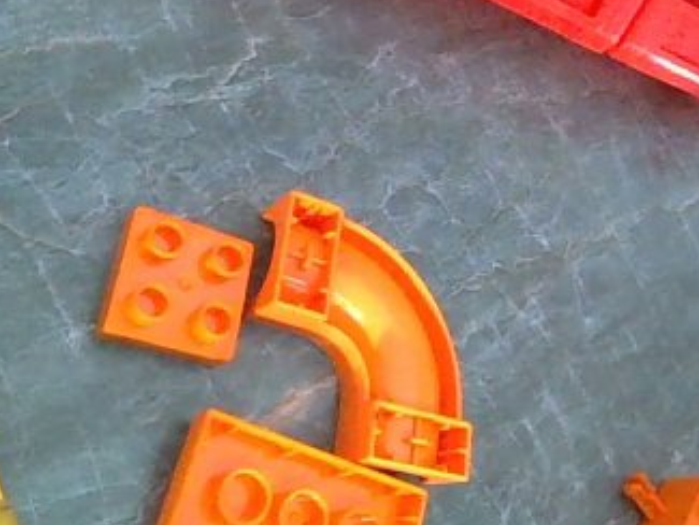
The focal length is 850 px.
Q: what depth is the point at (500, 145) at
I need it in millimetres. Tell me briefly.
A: The point at (500, 145) sits 290 mm from the camera.
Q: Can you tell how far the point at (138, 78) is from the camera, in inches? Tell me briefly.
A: In camera coordinates, the point at (138, 78) has a depth of 8.9 in.
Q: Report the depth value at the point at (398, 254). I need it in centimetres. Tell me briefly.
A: The point at (398, 254) has a depth from the camera of 23.8 cm.
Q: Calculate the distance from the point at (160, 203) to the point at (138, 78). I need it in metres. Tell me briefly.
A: Measured point to point, the point at (160, 203) and the point at (138, 78) are 0.035 m apart.
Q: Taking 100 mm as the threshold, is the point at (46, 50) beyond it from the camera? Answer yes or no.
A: yes
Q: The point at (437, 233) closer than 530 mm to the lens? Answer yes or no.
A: yes
